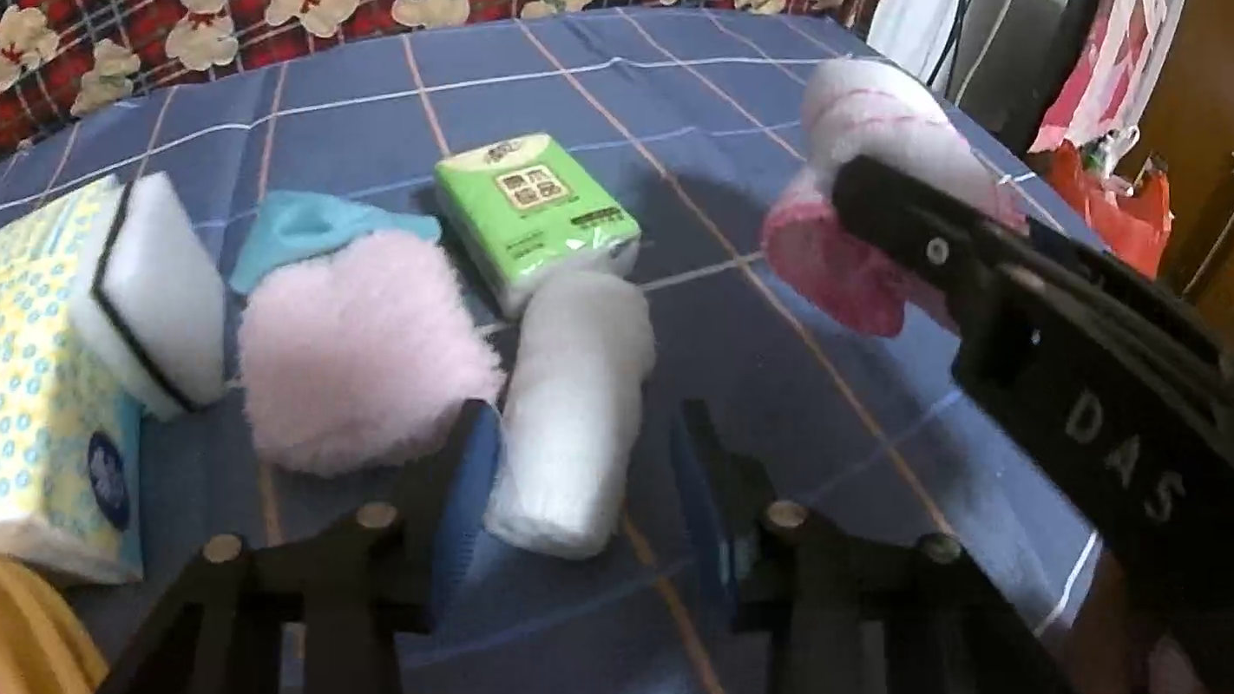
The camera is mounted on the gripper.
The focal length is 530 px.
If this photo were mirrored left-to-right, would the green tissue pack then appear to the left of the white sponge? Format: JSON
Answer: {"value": "yes"}
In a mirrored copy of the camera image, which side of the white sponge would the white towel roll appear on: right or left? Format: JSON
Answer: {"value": "left"}
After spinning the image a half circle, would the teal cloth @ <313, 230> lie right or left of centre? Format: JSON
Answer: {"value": "right"}
